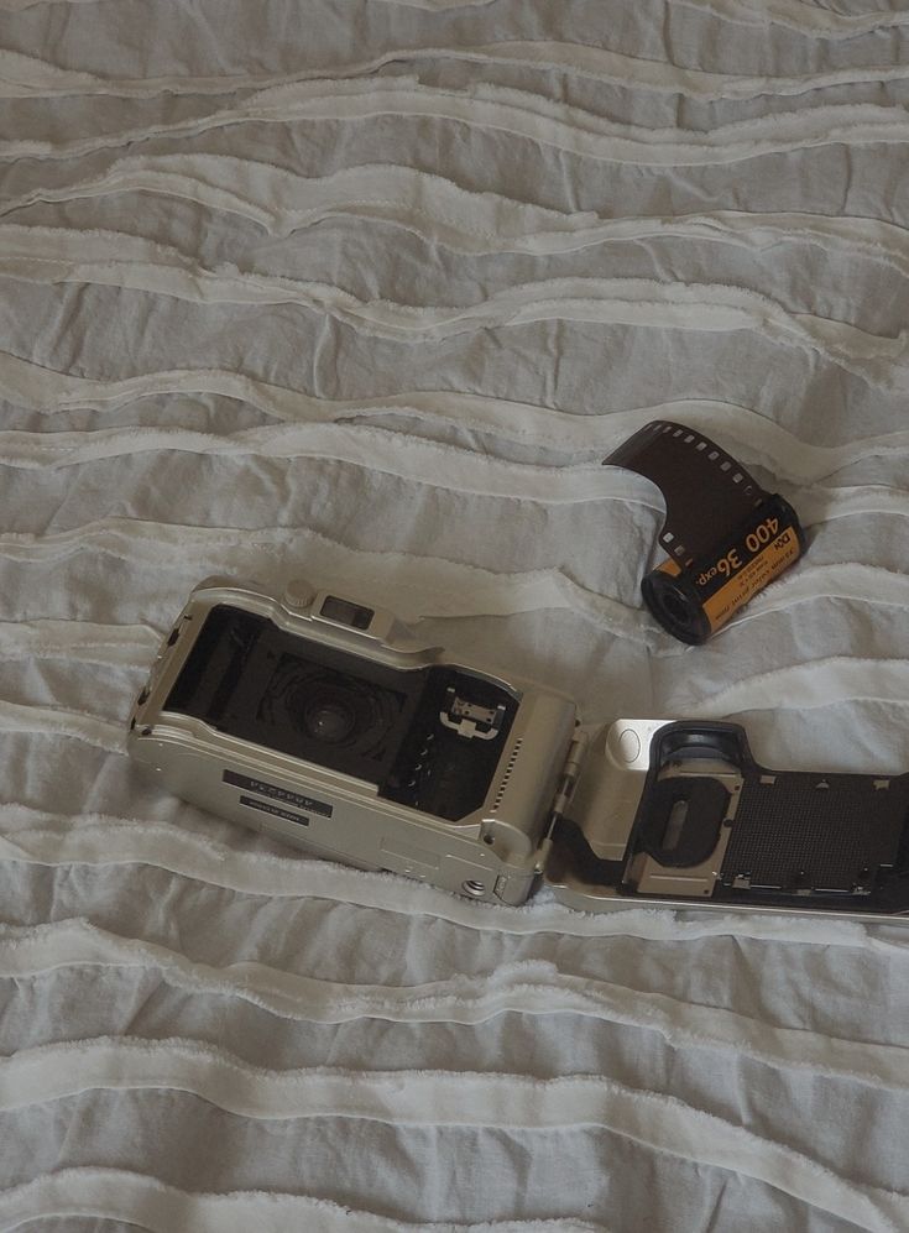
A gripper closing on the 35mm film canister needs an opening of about 4.0 centimeters.
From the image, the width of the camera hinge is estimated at 0.4 centimeters.
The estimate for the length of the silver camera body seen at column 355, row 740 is 11.9 centimeters.
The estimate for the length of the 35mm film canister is 6.0 centimeters.
